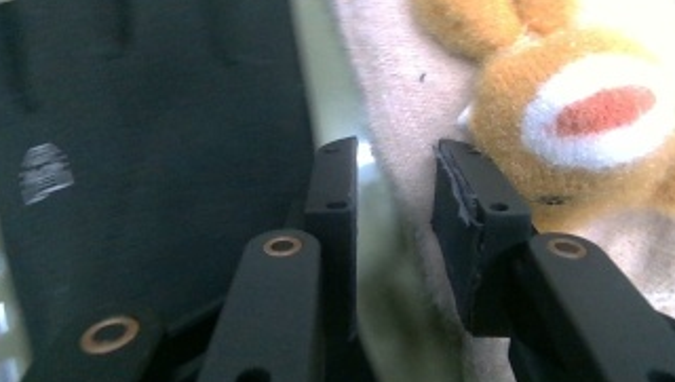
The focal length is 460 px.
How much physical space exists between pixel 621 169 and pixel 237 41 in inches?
3.61

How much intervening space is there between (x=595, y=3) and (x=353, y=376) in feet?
0.36

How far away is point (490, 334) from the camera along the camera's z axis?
83 millimetres

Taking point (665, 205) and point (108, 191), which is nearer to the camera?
point (665, 205)

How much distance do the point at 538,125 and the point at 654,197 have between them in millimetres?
32

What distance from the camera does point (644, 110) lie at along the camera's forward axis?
8.0cm

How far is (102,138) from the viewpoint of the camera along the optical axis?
116mm

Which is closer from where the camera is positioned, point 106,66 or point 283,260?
point 283,260

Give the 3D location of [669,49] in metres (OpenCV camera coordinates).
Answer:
(0.076, -0.032, 0.099)

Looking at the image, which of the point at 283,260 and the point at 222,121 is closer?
the point at 283,260

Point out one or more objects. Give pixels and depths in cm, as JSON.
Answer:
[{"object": "black fingerless glove", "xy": [131, 117], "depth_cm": 11.6}]

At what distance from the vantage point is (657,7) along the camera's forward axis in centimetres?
10.2

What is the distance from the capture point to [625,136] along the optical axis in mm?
81

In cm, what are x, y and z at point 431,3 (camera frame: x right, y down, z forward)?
(2.1, -4.2, 10.2)

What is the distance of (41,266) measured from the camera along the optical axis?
0.392 feet

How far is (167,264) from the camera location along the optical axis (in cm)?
11.0

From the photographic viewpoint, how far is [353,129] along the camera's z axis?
0.13 meters

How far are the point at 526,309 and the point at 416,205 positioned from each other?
0.04m
